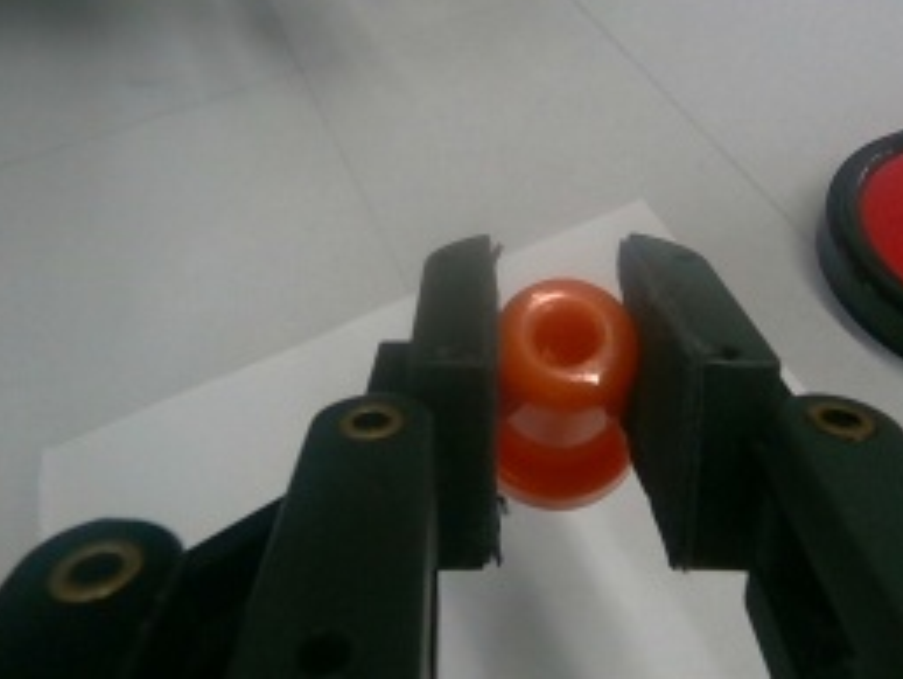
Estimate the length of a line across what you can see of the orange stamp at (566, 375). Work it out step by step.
Real span ≈ 2.8 cm
Endpoints: (555, 509), (574, 282)
Span in the image = sqrt((574 - 555)^2 + (509 - 282)^2) = 228 px
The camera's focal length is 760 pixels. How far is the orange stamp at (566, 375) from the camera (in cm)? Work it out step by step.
Depth = focal length * real span / span in the image = 760 * 2.8 / 228 = 9.3 cm
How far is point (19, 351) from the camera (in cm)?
17.8
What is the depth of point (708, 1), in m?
0.25
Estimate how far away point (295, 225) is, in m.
0.20
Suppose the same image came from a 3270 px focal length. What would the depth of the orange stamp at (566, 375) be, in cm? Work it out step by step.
Depth = focal length * real span / span in the image = 3270 * 2.8 / 228 = 40.2 cm
